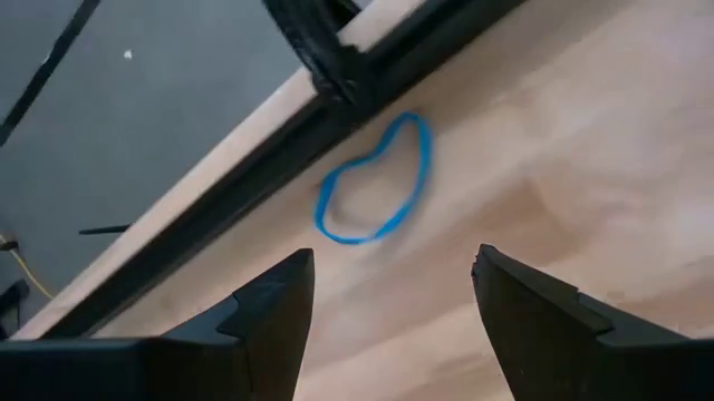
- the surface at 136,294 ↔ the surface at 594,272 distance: 0.286 m.
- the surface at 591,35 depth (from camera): 0.144 m.
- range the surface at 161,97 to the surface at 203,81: 0.180 m.
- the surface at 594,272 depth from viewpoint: 0.154 m.
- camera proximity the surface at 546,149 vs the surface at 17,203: The surface at 546,149.
